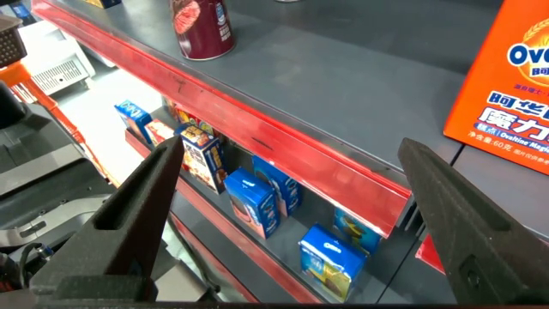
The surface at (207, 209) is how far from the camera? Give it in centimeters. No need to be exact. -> about 69 centimeters
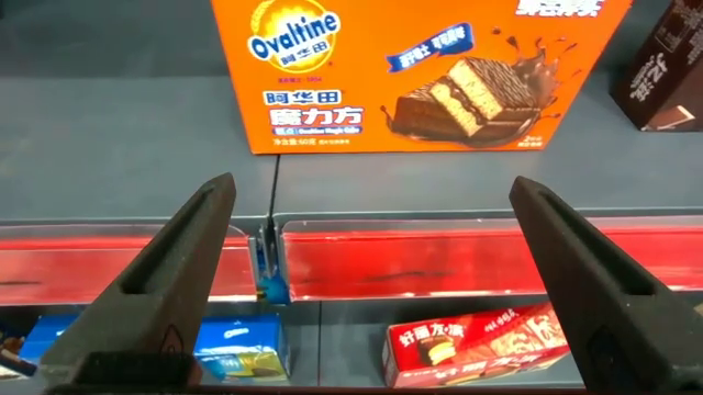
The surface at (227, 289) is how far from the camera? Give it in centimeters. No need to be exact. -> about 20 centimeters
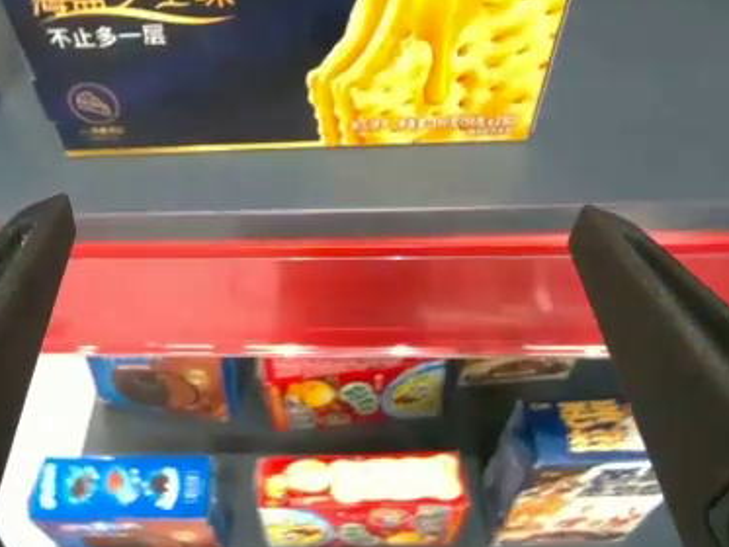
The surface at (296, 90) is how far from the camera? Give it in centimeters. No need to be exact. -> about 19 centimeters
